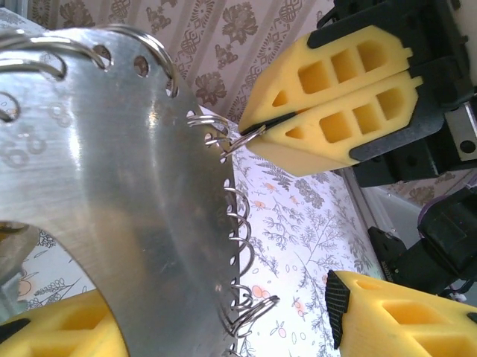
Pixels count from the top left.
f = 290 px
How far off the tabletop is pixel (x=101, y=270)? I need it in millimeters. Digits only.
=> 165
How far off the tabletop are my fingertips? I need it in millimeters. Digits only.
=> 149
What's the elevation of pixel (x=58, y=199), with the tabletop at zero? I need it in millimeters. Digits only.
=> 176
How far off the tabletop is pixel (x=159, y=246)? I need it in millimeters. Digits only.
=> 162
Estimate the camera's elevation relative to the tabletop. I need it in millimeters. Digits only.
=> 222
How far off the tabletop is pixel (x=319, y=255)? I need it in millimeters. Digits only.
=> 0
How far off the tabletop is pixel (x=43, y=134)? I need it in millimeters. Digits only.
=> 185
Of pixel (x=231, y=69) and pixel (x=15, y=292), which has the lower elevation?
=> pixel (x=15, y=292)
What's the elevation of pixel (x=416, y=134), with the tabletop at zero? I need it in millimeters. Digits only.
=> 208
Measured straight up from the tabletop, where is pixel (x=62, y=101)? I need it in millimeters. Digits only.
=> 189
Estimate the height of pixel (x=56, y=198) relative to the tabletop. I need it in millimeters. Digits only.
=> 177
